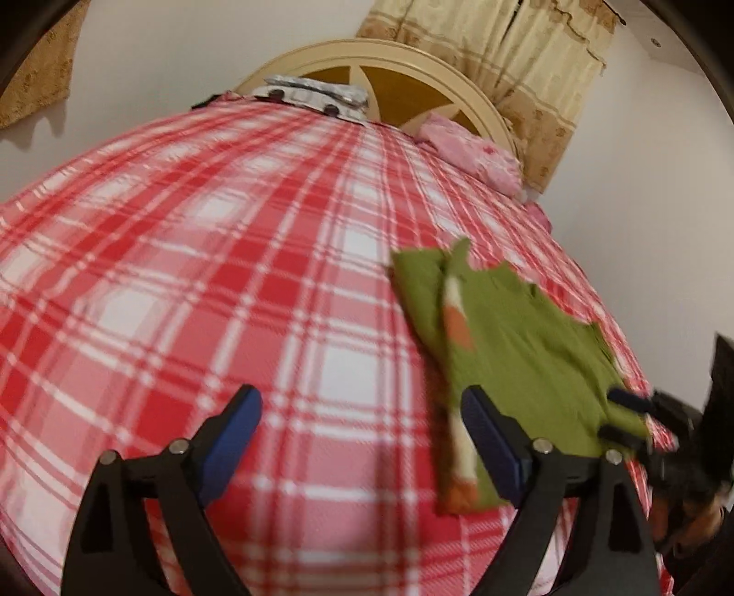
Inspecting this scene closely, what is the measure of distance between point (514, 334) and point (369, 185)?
1.119 feet

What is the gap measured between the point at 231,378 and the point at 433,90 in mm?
1716

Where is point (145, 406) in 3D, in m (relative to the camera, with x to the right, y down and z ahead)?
(-0.119, 0.052, 0.116)

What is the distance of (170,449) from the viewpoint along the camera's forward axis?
0.213ft

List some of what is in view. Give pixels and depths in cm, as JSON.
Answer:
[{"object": "garment", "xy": [514, 339], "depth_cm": 25.8}, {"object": "pink pillow", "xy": [473, 151], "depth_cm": 109.3}]

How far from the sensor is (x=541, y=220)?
1.420 m

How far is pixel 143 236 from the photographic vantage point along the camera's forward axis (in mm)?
198

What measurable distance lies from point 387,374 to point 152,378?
0.157 metres

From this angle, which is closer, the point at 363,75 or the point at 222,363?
the point at 222,363

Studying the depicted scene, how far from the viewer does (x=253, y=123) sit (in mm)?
591

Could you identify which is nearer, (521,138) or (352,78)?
(352,78)

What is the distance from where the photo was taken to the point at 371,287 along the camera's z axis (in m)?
0.259

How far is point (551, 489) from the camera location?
4.9 centimetres

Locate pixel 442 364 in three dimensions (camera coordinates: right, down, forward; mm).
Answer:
(63, 39, 204)

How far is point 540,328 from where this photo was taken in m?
0.303

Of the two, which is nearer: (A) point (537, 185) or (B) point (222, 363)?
(B) point (222, 363)

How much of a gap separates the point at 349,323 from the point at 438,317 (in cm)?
7.5

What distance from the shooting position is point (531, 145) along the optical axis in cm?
132.2
